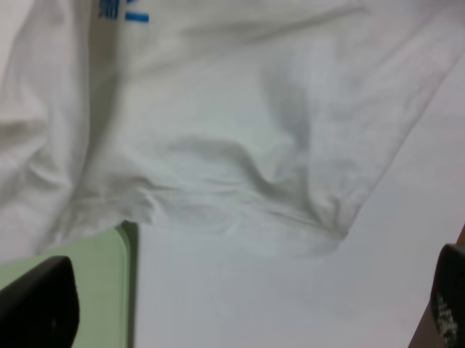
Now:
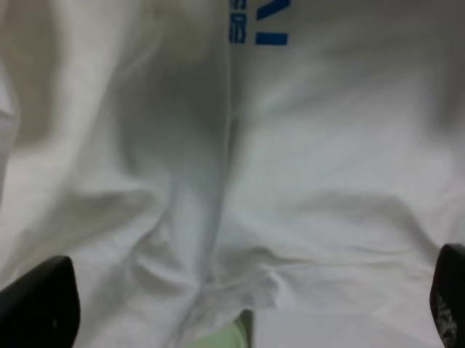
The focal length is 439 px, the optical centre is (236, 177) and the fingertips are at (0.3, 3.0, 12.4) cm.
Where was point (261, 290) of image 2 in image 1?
[138, 207]
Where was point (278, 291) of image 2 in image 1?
[154, 210]
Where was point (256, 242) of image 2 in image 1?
[138, 172]
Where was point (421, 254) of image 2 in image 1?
[253, 185]
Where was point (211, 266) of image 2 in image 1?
[96, 184]
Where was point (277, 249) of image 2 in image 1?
[153, 178]
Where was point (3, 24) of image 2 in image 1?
out of view
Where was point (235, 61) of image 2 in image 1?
[110, 31]
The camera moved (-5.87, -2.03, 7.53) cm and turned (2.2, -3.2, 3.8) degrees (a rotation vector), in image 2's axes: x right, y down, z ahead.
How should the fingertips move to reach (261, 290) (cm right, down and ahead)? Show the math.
Match in image 1: (138, 207)
Lens distortion: small
With the camera's turn undone = (138, 207) rotated by (-2.2, 3.2, -3.8) degrees = (166, 229)
Disparity in x = 166 - 261 = -95 px
Pixels from centre = 166 - 236 = -70 px
Depth = (focal length * move right - pixels from centre * move ahead) / disparity = (439 * (-5.87) - (-70) * 7.53) / (-95) = (-2576.93 - (-527.1)) / (-95) = -2049.83 / (-95) = 21.6 cm
Right of the camera = (x - centre x) * depth / focal length = (261 - 236) * 21.6 / 439 = 1.2 cm
Down from the camera = (y - centre y) * depth / focal length = (290 - 177) * 21.6 / 439 = 5.6 cm
From the fingertips = (right, down, depth) - fingertips = (1.2, 5.6, 21.6) - (0.3, 3.0, 12.4) = (0.9, 2.6, 9.2) cm
If I closed now, would that point be between the fingertips? no
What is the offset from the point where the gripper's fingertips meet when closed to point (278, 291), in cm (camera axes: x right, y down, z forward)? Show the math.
Match in image 1: (154, 210)
Lens distortion: small
With the camera's turn undone = (154, 210) rotated by (-2.2, 3.2, -3.8) degrees = (182, 231)
Disparity in x = 182 - 278 = -96 px
Pixels from centre = 182 - 236 = -54 px
Depth = (focal length * move right - pixels from centre * move ahead) / disparity = (439 * (-5.87) - (-54) * 7.53) / (-96) = (-2576.93 - (-406.62)) / (-96) = -2170.31 / (-96) = 22.6 cm
Right of the camera = (x - centre x) * depth / focal length = (278 - 236) * 22.6 / 439 = 2.2 cm
Down from the camera = (y - centre y) * depth / focal length = (291 - 177) * 22.6 / 439 = 5.9 cm
From the fingertips = (right, down, depth) - fingertips = (2.2, 5.9, 22.6) - (0.3, 3.0, 12.4) = (1.9, 2.9, 10.2) cm
If I closed now, would that point be between the fingertips? no
